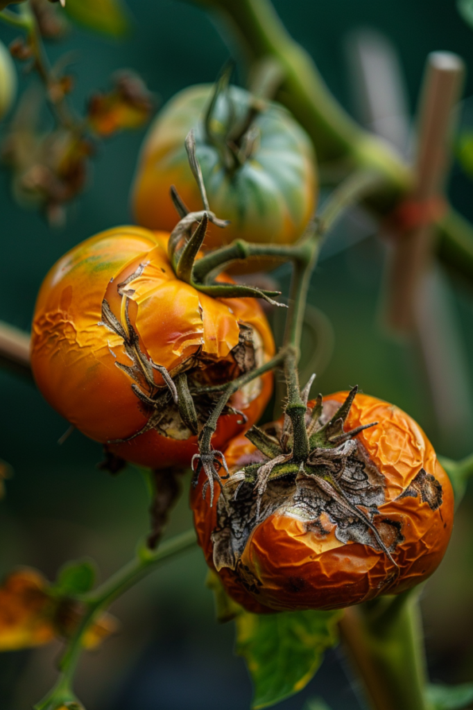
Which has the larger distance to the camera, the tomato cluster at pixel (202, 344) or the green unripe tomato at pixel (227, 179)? the green unripe tomato
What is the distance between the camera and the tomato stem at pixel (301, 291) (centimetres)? 29.1 centimetres
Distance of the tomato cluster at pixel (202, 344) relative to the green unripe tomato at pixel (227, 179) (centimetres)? 8.7 centimetres
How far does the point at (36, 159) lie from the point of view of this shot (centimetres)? 41.1 centimetres
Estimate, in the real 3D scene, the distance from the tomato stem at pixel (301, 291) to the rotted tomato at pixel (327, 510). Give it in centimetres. 7.1 centimetres
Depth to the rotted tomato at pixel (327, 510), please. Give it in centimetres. 25.0 centimetres
